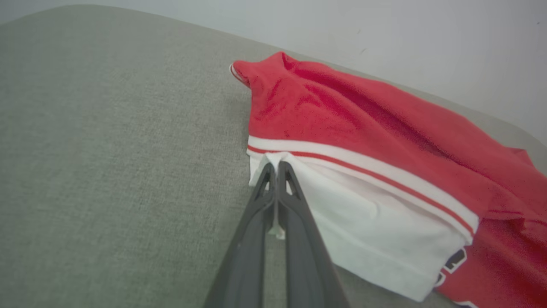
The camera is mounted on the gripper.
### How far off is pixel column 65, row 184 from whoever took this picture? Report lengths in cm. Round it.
12 centimeters

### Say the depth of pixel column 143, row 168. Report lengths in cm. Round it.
14 centimeters

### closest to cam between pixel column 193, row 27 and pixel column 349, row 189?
pixel column 349, row 189

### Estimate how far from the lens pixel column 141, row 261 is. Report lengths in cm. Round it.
11 centimeters

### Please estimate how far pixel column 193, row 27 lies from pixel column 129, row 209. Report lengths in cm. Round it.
30 centimeters

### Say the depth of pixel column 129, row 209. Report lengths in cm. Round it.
12 centimeters

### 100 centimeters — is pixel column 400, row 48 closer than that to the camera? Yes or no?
yes

